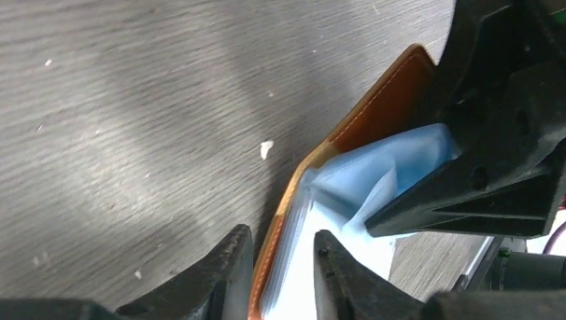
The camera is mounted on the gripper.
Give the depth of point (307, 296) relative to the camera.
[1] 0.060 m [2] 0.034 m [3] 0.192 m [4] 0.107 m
[3]
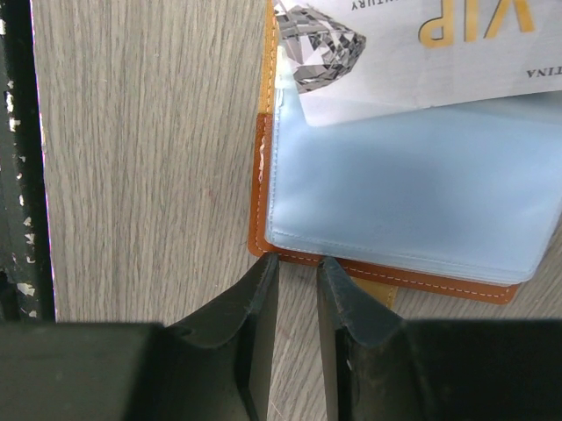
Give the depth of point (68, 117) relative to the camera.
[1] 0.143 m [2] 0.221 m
[1]
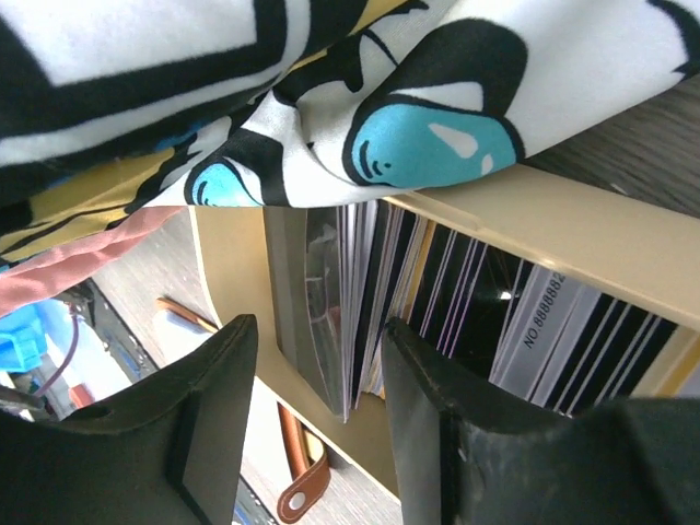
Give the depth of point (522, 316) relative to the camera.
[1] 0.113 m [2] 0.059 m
[1]
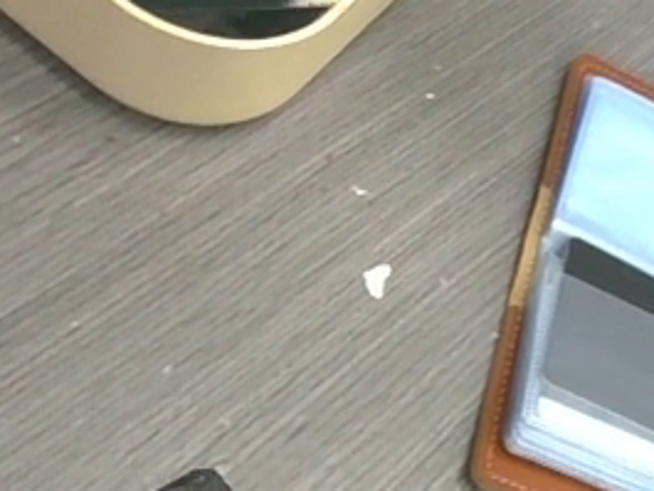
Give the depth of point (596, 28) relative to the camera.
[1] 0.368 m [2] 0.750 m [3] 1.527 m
[1]
